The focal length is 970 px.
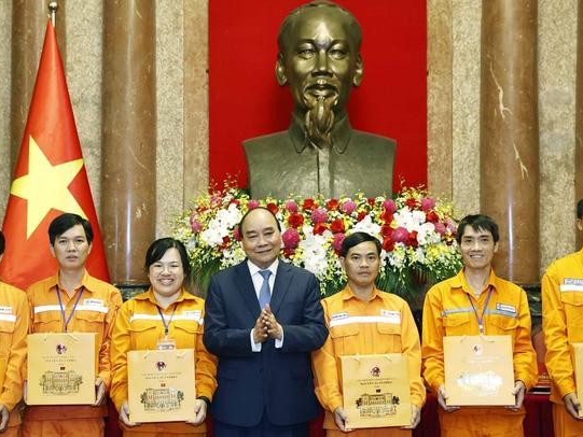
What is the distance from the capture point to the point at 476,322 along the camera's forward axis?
16.5ft

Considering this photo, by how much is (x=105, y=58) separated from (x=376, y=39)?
7.15 feet

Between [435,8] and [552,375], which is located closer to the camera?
[552,375]

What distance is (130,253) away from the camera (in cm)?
744

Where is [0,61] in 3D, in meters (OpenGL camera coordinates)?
(-2.30, 1.24, -7.69)

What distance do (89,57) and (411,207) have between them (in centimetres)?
306

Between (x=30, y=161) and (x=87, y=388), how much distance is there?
7.51 ft

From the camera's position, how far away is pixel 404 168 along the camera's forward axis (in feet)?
25.7

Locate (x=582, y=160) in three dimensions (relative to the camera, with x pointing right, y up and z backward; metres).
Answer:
(2.16, 0.43, -7.25)

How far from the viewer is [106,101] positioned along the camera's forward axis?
7589 millimetres

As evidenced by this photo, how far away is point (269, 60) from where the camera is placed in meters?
7.90

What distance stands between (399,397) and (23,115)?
13.6 ft

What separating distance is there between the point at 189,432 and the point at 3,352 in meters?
1.06

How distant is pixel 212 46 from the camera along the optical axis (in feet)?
26.1

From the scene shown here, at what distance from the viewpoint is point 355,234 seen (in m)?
5.06

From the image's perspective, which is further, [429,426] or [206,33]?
[206,33]

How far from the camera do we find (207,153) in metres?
7.94

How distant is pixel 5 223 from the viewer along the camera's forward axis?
6.48 metres

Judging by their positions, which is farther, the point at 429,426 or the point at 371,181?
the point at 371,181

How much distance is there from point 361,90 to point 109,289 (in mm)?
3285

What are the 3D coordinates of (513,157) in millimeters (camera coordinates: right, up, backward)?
(1672, 459, -7342)
